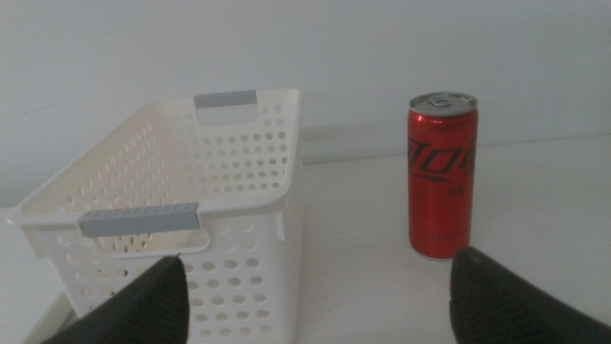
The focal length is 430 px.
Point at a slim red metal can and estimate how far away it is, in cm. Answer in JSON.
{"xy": [441, 177], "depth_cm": 35.2}
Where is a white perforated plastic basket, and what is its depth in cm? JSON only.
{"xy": [243, 182], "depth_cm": 53.5}
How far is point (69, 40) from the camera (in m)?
0.558
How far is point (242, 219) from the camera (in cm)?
26.3
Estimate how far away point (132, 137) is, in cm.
44.6
